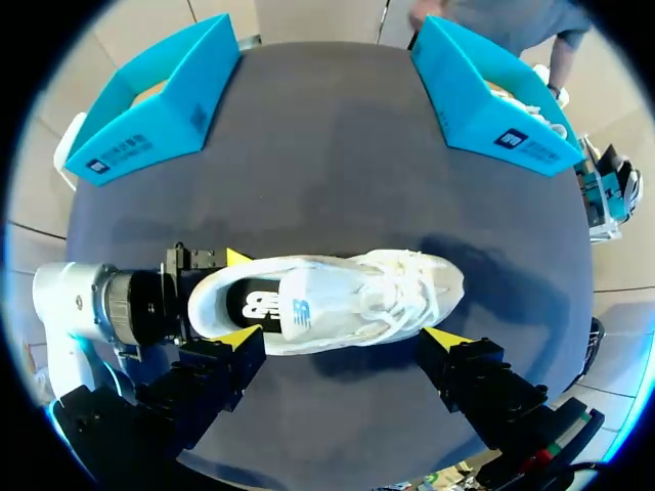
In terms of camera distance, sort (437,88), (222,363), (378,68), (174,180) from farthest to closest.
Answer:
(378,68) → (437,88) → (174,180) → (222,363)

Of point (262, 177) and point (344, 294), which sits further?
point (262, 177)

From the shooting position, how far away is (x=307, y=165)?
0.28 meters

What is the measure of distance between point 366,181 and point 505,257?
0.869 feet

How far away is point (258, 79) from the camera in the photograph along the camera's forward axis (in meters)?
0.29

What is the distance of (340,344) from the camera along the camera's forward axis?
0.16m

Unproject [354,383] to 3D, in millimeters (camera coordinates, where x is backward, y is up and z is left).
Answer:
(-248, -175, -17)

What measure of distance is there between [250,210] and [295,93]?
225mm

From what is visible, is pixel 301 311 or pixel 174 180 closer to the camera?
pixel 301 311

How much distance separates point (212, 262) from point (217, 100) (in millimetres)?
309

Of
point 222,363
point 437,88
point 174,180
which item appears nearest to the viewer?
point 222,363

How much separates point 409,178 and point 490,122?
166 millimetres

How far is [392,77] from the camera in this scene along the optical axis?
319 mm

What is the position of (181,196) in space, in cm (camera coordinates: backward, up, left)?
(-25.7, 8.4, 24.6)

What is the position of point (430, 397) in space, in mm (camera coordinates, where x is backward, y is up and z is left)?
(-252, -222, -134)

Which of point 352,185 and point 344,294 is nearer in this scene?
point 344,294

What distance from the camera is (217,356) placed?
0.210 feet

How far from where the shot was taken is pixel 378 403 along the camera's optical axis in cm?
24.6

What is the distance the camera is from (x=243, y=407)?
8.99 inches

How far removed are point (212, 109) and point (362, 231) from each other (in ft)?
1.10

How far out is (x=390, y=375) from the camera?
25.3 cm

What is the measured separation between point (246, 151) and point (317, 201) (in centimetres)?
13.8

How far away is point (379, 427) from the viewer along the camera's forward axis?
0.789 ft
